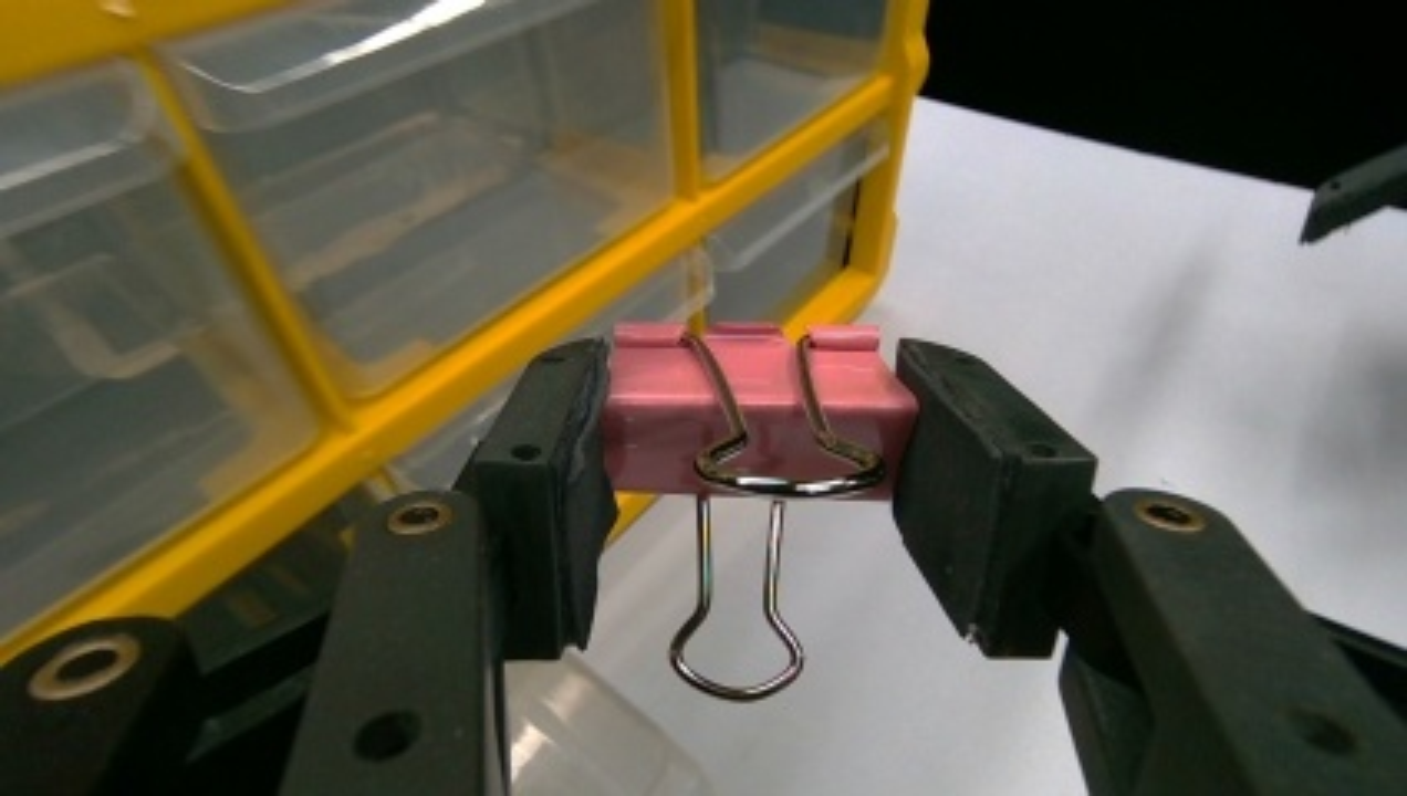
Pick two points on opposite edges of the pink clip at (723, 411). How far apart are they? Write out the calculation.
Actual size ≈ 3.8 cm
Edge pixels: (605, 411), (914, 411)
Size in the image = 914 - 605 = 309 px
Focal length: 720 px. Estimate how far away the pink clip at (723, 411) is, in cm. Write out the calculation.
Distance from the camera = focal length · actual size / size in the image = 720 · 3.8 / 309 = 8.9 cm
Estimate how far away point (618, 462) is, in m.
0.09
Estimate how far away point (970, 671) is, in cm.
24.1
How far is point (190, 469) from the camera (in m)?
0.14
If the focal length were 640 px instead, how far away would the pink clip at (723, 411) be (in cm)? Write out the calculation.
Distance from the camera = focal length · actual size / size in the image = 640 · 3.8 / 309 = 7.9 cm
